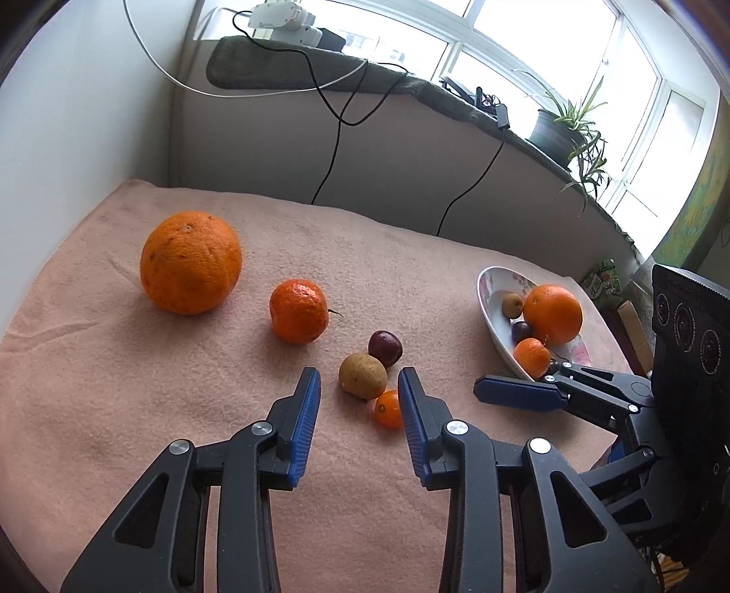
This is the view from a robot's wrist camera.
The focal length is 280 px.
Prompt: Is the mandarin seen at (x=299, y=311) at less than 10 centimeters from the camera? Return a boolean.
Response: false

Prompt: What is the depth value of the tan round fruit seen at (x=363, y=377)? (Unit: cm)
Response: 15.6 centimeters

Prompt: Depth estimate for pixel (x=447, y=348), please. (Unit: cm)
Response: 22.3 centimeters

